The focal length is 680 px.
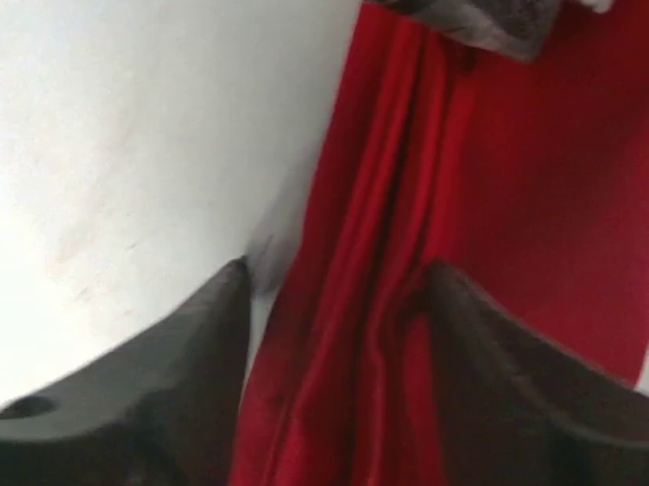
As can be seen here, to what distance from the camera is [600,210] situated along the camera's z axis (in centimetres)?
14.5

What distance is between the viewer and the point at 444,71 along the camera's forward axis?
145mm

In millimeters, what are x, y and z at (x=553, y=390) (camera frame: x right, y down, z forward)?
(28, 18, 82)

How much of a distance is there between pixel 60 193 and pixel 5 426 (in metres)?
0.089

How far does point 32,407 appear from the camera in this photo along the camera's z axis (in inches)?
3.01

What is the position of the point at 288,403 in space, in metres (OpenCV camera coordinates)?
(-0.008, 0.036, 0.155)

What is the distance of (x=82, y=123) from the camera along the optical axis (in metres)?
0.143

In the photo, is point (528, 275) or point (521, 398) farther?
point (528, 275)

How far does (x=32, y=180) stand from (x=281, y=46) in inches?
2.36

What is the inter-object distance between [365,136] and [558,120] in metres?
0.042

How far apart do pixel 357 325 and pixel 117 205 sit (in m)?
0.059

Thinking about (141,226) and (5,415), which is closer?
(5,415)

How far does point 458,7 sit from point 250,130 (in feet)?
0.259

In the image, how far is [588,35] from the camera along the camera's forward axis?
0.458 feet

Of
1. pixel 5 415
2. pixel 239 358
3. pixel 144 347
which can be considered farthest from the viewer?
pixel 239 358

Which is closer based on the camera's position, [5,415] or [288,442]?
[5,415]

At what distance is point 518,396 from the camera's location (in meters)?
0.081

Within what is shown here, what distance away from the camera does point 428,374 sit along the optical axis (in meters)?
0.155

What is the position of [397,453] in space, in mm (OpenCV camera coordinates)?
(16, 47, 156)

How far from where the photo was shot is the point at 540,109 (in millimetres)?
145

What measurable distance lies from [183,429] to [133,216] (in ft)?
0.231

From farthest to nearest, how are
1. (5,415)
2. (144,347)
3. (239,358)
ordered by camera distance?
1. (239,358)
2. (144,347)
3. (5,415)

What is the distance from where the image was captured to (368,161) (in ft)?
0.485
